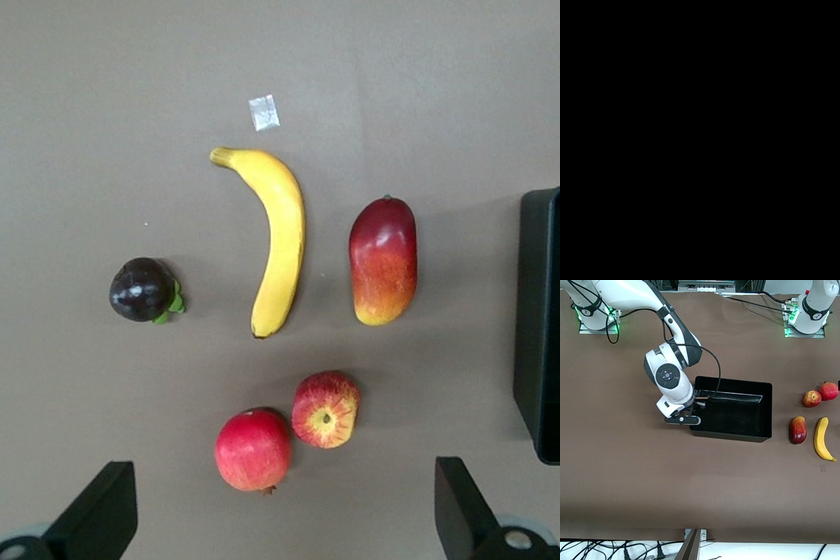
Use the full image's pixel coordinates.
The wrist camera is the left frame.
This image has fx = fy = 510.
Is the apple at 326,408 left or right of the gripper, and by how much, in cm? right 1.5 centimeters
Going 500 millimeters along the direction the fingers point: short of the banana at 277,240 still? no
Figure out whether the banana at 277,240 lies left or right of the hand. left
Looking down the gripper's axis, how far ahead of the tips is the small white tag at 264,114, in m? about 0.339 meters
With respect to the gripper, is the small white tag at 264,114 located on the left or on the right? left
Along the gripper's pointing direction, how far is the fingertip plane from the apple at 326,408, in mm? about 305 millimeters
